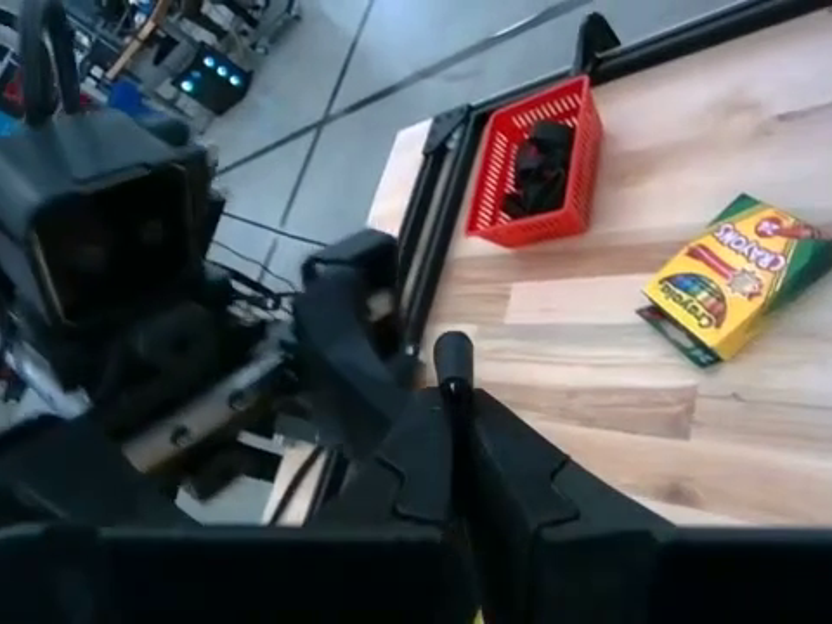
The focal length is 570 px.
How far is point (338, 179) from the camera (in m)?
2.977
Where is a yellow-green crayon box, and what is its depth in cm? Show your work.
Location: (742, 269)
Opposite edges: (699, 237), (770, 313)
Apparent size = sqrt((770 - 699)^2 + (313 - 237)^2) = 104 px
Real size: about 7.3 cm
Distance = focal length * real size / apparent size = 570 * 7.3 / 104 = 40.0 cm
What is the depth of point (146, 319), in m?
0.164
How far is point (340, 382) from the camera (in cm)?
16.8
